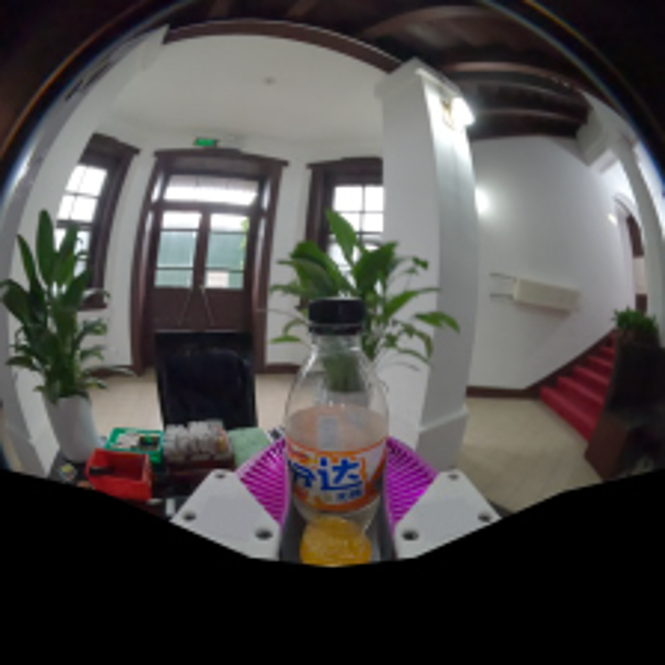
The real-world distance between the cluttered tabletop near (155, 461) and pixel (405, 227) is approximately 53.9 inches.
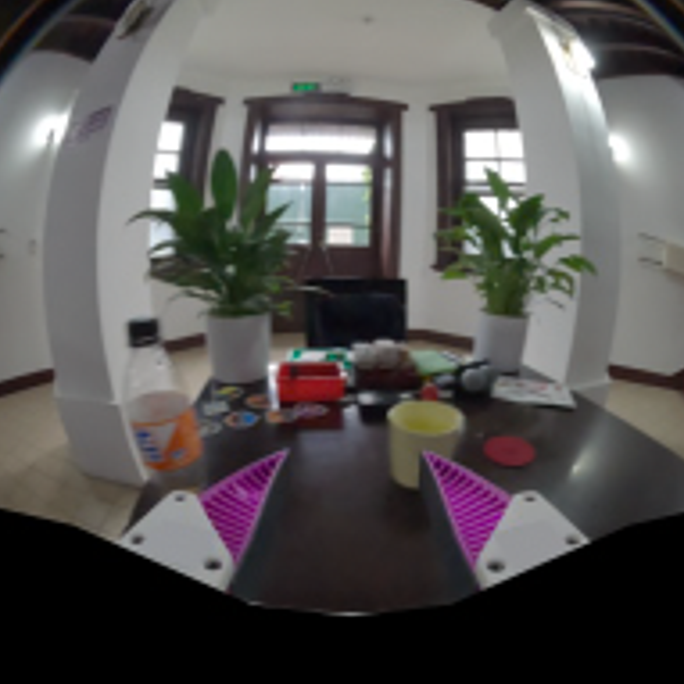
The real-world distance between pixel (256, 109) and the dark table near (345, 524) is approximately 162.2 inches.
